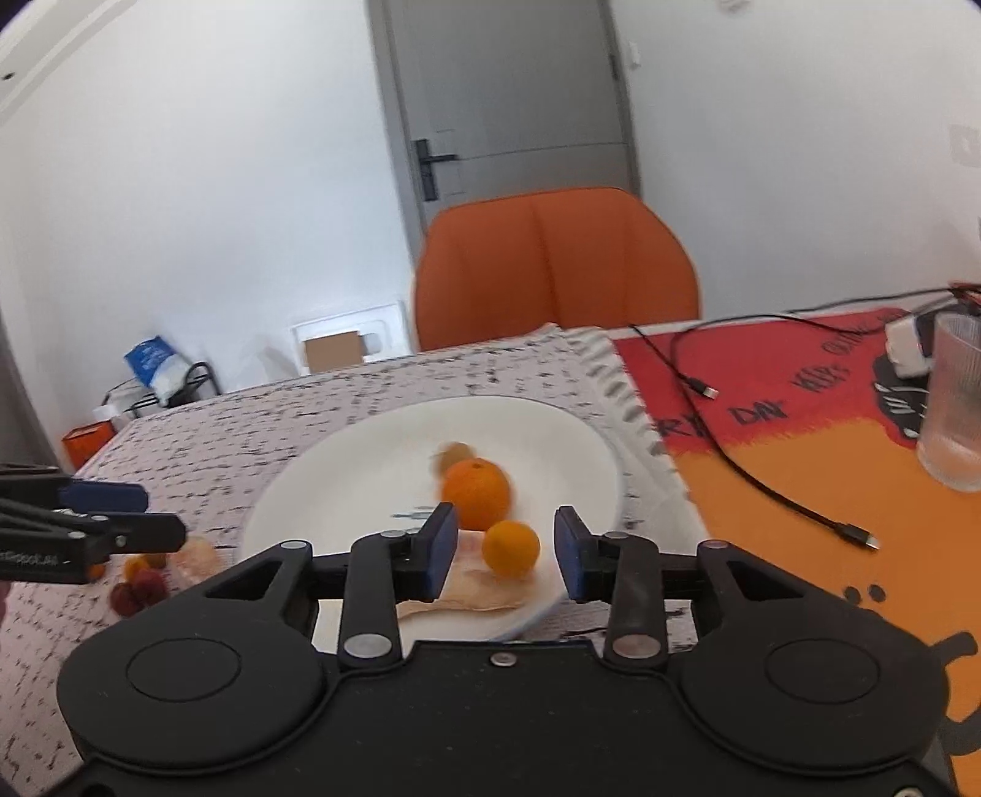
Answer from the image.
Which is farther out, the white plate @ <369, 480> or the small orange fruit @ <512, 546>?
the white plate
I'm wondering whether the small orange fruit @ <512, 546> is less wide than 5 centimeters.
yes
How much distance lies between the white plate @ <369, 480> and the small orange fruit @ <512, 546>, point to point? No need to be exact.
14 centimeters
